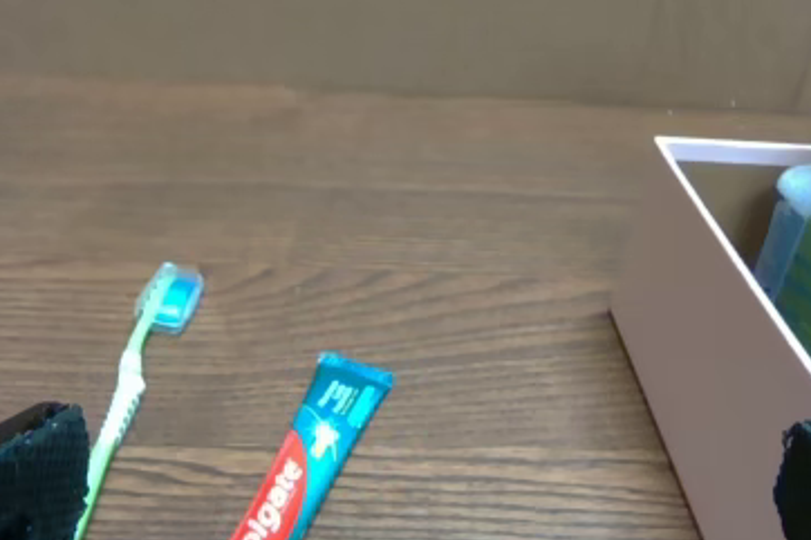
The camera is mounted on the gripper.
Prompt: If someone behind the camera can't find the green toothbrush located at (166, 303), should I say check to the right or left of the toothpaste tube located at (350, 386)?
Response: left

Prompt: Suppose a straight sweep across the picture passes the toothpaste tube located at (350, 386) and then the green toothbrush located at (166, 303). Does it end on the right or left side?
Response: left

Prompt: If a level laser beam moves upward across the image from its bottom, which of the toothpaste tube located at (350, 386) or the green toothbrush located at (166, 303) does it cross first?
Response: the toothpaste tube

